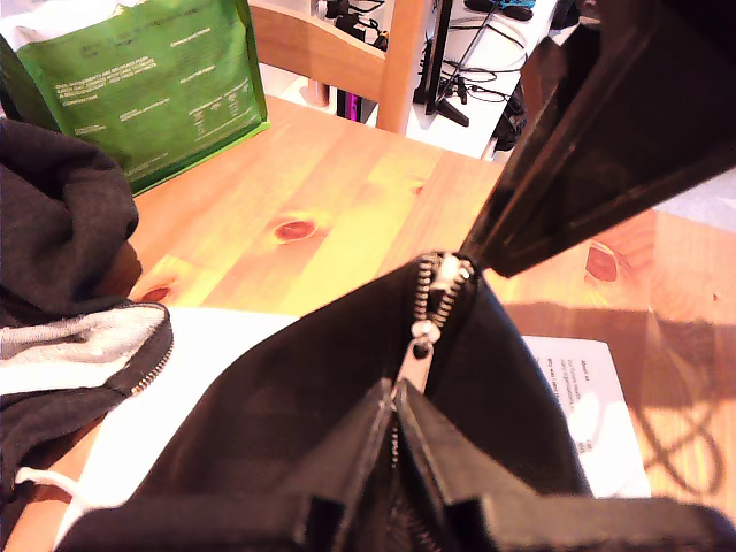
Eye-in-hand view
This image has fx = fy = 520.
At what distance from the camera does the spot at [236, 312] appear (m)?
0.347 meters
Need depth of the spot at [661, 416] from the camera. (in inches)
12.5 inches
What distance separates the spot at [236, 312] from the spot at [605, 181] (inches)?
10.5 inches
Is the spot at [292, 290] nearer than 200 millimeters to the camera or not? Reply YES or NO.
NO
